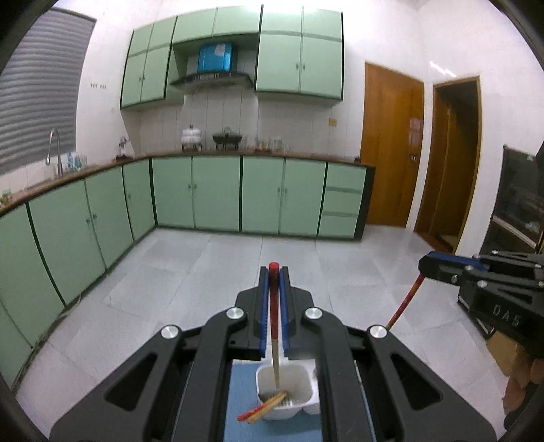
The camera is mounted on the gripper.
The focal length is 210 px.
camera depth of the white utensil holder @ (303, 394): 0.20 m
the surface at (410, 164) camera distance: 2.16 m
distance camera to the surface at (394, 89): 1.81 m
